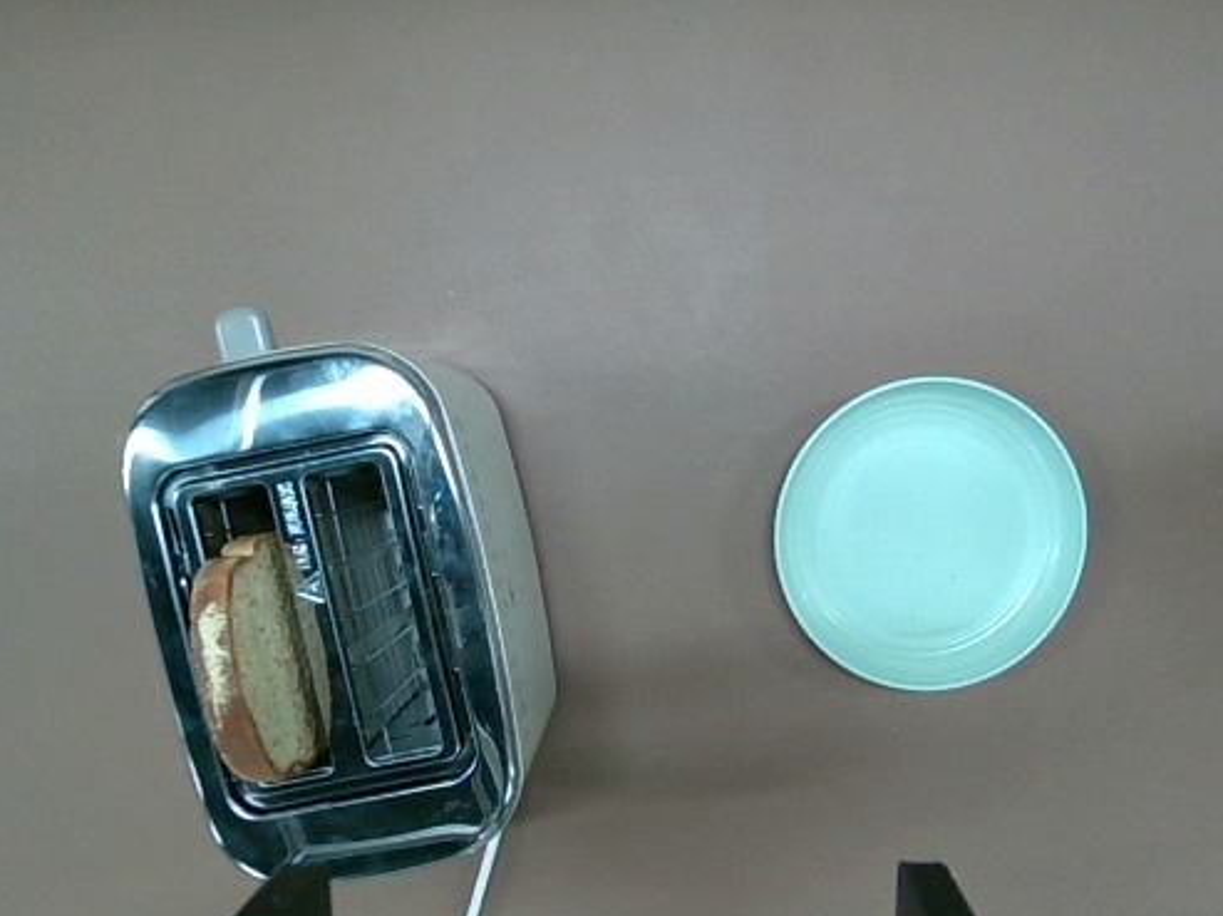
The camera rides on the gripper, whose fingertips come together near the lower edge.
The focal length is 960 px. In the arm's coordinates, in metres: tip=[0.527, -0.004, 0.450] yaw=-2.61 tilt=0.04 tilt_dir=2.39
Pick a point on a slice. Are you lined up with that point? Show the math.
Slice: at (254, 631)
Where the gripper would land: (655, 529)
Error right in the picture ~ -0.169 m
Error up in the picture ~ -0.013 m
Picture right, in the arm's axes = (cos(yaw), sin(yaw)) = (cos(-2.61), sin(-2.61)) = (-0.862, -0.507)
Picture up, in the arm's axes = (-sin(yaw), cos(yaw)) = (0.507, -0.862)
Move = error right * picture right + error up * picture up = -0.169 * (-0.862, -0.507) + (-0.013) * (0.507, -0.862) = (0.139, 0.097) m
Goal = tip + move = (0.527, -0.004) + (0.139, 0.097) = (0.666, 0.093) m
Length of the move = sqrt(0.139**2 + 0.097**2) = 0.169 m
Lined up (within 0.02 m)? 0.169 >= 0.02, so no
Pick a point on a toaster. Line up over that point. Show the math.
Toaster: at (358, 453)
Where the gripper would land: (655, 529)
Error right in the picture ~ -0.129 m
Error up in the picture ~ 0.061 m
Picture right, in the arm's axes = (cos(yaw), sin(yaw)) = (cos(-2.61), sin(-2.61)) = (-0.862, -0.507)
Picture up, in the arm's axes = (-sin(yaw), cos(yaw)) = (0.507, -0.862)
Move = error right * picture right + error up * picture up = -0.129 * (-0.862, -0.507) + 0.061 * (0.507, -0.862) = (0.142, 0.013) m
Goal = tip + move = (0.527, -0.004) + (0.142, 0.013) = (0.669, 0.009) m
Length of the move = sqrt(0.142**2 + 0.013**2) = 0.143 m
Lined up before the move (within 0.02 m)? 0.143 >= 0.02, so no
